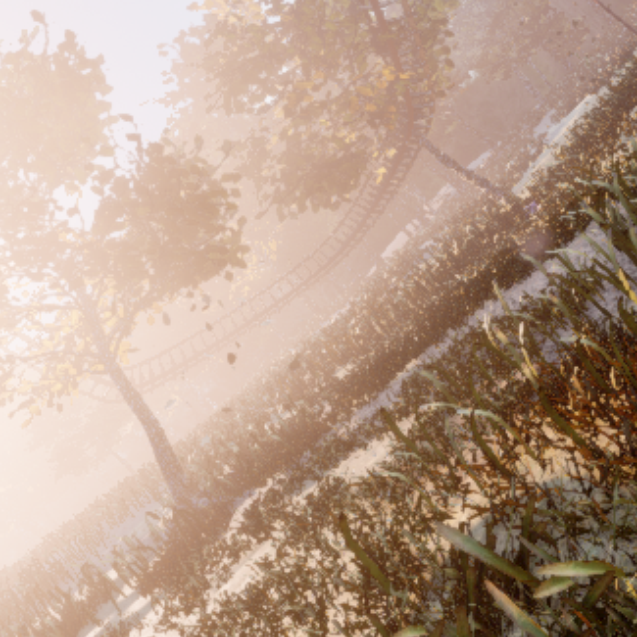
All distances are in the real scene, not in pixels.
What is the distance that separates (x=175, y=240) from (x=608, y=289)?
13.3 m

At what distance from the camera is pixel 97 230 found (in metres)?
19.0

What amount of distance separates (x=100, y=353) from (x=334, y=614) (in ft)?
50.1

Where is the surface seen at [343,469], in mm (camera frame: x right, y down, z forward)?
(516, 2663, 11643)

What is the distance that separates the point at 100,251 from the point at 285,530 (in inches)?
380

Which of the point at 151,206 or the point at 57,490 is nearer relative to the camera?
the point at 151,206

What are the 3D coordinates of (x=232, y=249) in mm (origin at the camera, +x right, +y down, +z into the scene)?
(-3137, -2686, 23808)

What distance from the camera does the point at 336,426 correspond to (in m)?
16.0

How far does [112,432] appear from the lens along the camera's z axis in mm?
52260

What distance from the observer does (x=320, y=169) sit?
32.6m

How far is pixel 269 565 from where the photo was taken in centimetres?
979

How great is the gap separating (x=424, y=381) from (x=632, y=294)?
598 centimetres

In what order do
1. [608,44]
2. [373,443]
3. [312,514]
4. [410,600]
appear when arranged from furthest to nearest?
[608,44]
[373,443]
[312,514]
[410,600]

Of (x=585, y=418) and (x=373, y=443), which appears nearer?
(x=585, y=418)

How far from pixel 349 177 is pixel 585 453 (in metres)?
30.2

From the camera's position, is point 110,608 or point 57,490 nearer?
point 110,608

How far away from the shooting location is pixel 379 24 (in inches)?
1114

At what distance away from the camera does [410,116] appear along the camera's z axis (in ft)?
108

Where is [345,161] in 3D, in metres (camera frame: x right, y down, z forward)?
(1.54, -8.41, 32.54)

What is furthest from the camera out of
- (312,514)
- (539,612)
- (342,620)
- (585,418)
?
(312,514)

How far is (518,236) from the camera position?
74.7ft

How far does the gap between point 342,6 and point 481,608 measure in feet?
128

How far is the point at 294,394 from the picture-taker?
26963 mm
